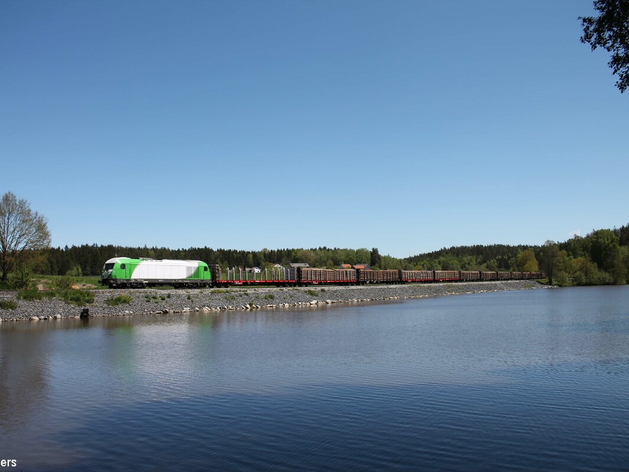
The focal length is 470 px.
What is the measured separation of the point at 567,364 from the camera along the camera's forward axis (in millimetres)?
17964

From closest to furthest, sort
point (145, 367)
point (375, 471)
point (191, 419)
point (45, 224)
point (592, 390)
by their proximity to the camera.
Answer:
point (375, 471) < point (191, 419) < point (592, 390) < point (145, 367) < point (45, 224)

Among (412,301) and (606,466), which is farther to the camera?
(412,301)

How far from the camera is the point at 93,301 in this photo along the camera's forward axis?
40269 millimetres

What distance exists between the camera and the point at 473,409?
12.2 meters

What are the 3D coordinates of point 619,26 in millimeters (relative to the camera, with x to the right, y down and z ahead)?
(7125, -4876, 11161)

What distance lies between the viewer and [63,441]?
10.2 metres

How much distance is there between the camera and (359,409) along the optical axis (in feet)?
40.6

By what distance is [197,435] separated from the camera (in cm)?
1053

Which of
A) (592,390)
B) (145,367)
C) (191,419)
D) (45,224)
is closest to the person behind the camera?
(191,419)

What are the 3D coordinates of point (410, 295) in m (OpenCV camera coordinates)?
(15.42, 9.53, 76.25)

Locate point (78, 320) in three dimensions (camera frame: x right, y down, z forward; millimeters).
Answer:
(-18220, 6541, 36280)

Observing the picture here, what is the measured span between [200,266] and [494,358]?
148 ft

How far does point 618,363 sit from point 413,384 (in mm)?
8764

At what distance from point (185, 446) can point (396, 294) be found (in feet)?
218

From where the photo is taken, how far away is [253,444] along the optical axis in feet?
32.6

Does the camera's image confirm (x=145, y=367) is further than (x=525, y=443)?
Yes

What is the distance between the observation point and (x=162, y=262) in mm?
54417

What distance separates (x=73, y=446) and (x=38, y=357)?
485 inches

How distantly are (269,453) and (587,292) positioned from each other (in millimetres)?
83763

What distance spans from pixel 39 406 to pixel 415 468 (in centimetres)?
1027

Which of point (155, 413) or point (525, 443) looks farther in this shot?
point (155, 413)

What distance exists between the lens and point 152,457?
933 centimetres
